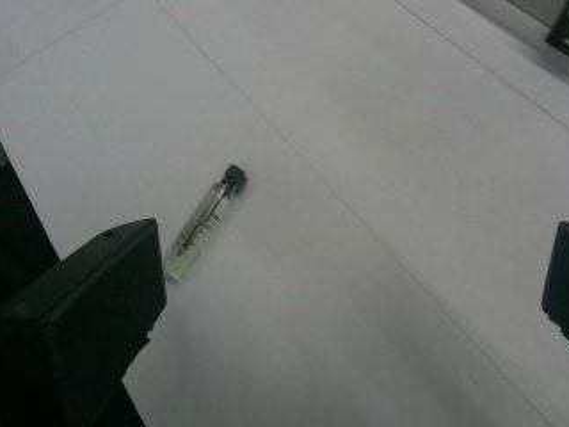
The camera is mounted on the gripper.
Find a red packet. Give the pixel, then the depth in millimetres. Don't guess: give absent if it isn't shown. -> absent
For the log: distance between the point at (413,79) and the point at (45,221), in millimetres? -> around 181 millimeters
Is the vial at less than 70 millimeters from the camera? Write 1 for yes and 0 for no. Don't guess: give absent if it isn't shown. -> 0
